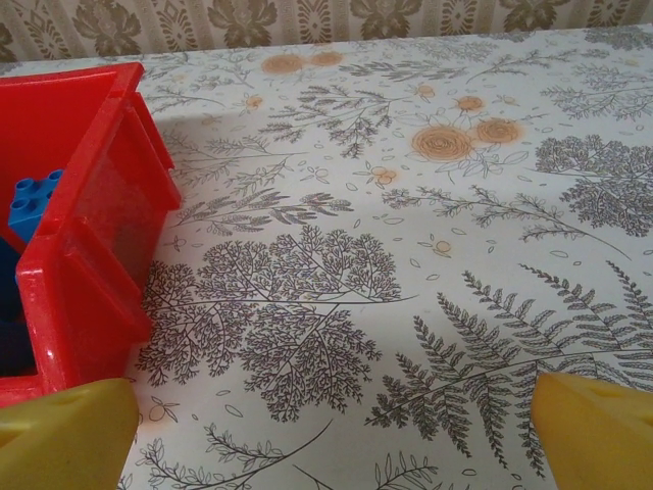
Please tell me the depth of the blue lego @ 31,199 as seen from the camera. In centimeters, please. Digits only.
19.8

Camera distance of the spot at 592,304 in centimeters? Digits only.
18.6

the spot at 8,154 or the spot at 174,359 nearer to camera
spot at 174,359

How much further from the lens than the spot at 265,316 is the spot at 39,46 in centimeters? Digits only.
22.0

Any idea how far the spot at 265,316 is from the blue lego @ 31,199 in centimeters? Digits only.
13.2

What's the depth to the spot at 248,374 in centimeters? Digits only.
17.7

